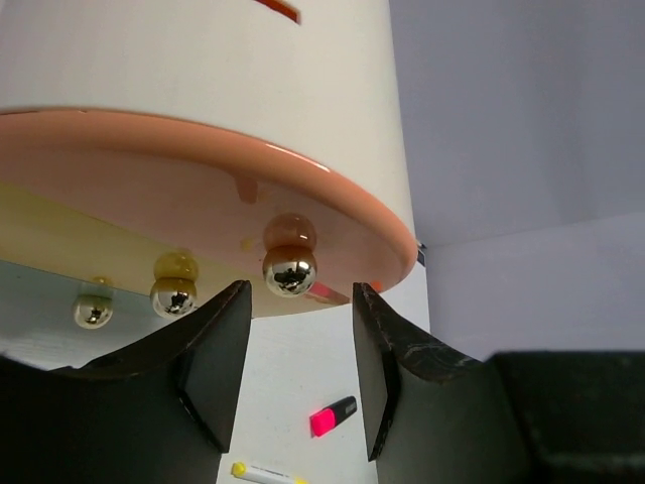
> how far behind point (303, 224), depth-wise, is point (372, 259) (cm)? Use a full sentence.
Taking point (303, 224) as the reference, point (372, 259) is farther away by 3.3 cm.
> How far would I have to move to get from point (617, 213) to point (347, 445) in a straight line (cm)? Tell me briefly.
Straight-line distance, point (617, 213) to point (347, 445): 76.4 cm.
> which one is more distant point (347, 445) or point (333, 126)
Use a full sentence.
Measured from the camera, the farther of point (347, 445) and point (333, 126) is point (347, 445).
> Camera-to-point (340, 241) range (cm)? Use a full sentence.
Measured from the camera, point (340, 241) is 15.8 cm away.
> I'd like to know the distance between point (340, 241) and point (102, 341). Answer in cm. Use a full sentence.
A straight line from point (340, 241) to point (102, 341) would be 23.7 cm long.
